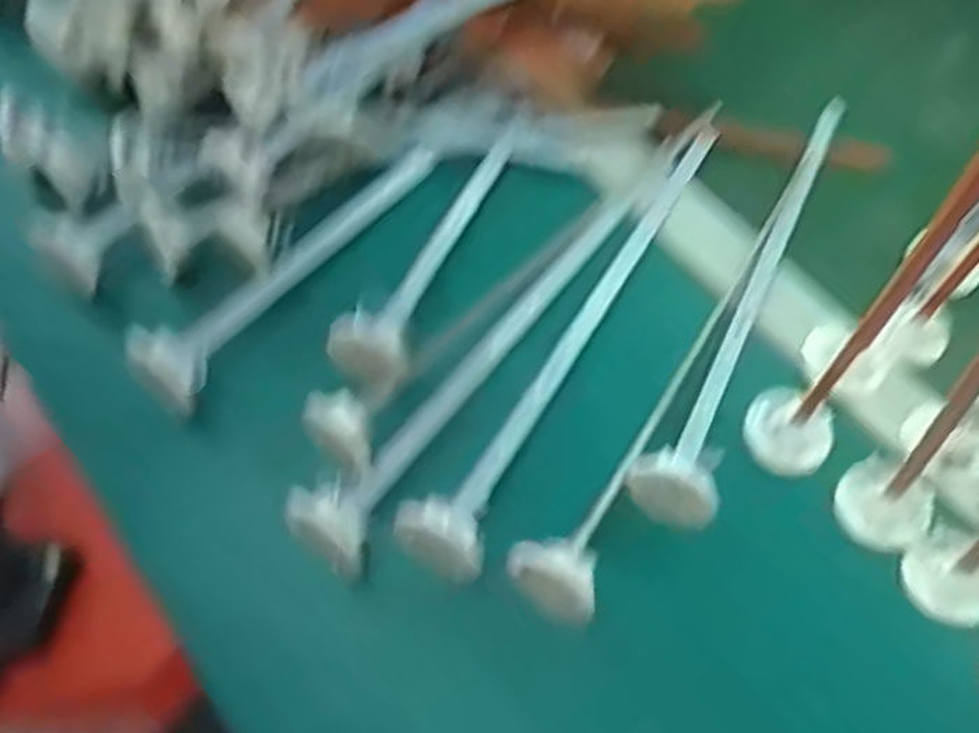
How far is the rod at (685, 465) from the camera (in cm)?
42.3
